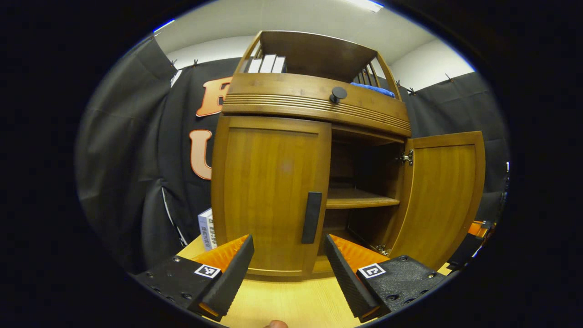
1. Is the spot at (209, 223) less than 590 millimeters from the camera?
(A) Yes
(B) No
A
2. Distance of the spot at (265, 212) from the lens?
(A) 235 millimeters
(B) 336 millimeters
B
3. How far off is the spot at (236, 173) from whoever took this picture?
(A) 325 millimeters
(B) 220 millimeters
A
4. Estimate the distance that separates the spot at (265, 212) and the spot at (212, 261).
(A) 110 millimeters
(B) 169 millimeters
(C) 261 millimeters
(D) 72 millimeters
C
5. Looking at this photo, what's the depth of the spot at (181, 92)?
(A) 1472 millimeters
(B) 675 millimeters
B
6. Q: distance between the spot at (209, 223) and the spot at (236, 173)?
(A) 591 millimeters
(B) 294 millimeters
B
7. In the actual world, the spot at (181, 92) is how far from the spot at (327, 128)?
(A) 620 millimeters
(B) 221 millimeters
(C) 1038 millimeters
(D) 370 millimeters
C
